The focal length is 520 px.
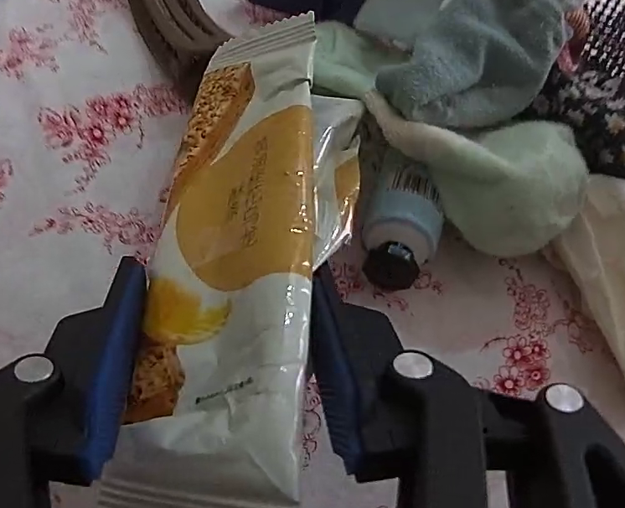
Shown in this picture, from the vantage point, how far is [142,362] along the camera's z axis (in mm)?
98

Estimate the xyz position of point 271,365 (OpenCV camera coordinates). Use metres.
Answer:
(-0.006, 0.019, 0.088)

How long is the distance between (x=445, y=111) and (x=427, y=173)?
0.071ft

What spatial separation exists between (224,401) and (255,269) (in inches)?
1.03

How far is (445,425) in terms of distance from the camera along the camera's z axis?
7.2cm

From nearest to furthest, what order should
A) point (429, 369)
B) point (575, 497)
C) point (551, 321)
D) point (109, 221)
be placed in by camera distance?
point (575, 497) → point (429, 369) → point (109, 221) → point (551, 321)

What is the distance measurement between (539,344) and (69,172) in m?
0.175

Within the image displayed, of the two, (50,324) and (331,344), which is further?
(50,324)

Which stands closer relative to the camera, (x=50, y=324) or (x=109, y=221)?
(x=50, y=324)

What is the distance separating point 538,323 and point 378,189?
80mm

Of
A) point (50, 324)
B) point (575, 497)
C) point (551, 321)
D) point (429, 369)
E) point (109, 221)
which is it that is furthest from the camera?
point (551, 321)

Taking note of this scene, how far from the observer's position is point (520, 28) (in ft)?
0.561

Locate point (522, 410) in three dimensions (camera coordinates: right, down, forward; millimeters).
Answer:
(36, 28, 82)

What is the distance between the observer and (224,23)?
0.213m

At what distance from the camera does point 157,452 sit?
0.278 ft

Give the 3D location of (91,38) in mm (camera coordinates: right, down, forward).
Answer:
(-92, -89, 190)

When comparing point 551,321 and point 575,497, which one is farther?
point 551,321

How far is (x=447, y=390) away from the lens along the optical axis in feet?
0.257

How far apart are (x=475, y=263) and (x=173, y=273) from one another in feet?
0.383

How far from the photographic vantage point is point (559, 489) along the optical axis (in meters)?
0.061

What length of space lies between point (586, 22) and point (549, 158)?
106 millimetres

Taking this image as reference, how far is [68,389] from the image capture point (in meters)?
0.074

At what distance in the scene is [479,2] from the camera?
0.169 meters
